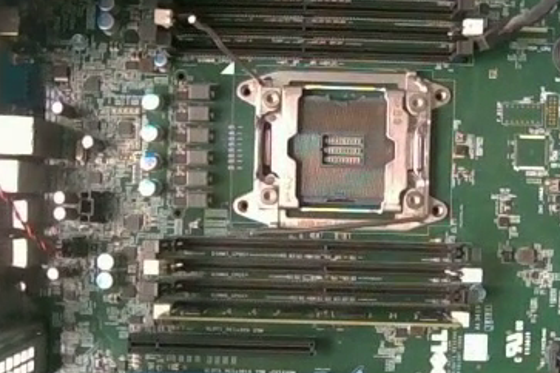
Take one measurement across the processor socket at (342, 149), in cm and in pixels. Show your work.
Real span ≈ 8.4 cm
Edge pixels: (254, 148), (429, 151)
Apparent span = sqrt((429 - 254)^2 + (151 - 148)^2) = 175 px
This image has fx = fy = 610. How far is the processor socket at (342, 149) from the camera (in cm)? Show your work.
Depth = focal length * real span / apparent span = 610 * 8.4 / 175 = 29.3 cm
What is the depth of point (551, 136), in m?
0.299
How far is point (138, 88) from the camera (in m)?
0.297
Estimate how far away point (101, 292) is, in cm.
29.9
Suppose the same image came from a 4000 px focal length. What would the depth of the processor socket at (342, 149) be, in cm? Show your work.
Depth = focal length * real span / apparent span = 4000 * 8.4 / 175 = 192.0 cm
